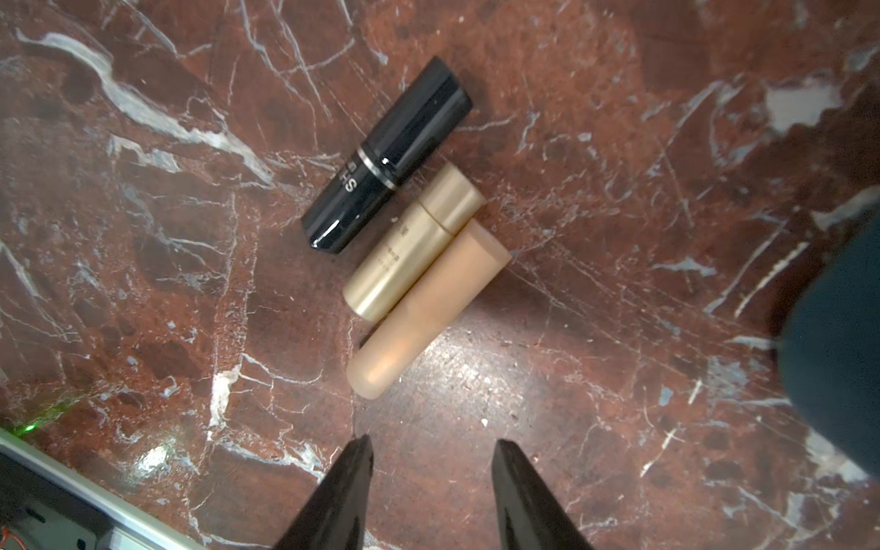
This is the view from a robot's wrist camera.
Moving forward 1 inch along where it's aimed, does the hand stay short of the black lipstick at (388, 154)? Yep.
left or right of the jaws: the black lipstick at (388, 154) left
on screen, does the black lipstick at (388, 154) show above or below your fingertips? Above.
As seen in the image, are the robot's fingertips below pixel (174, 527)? Nope.
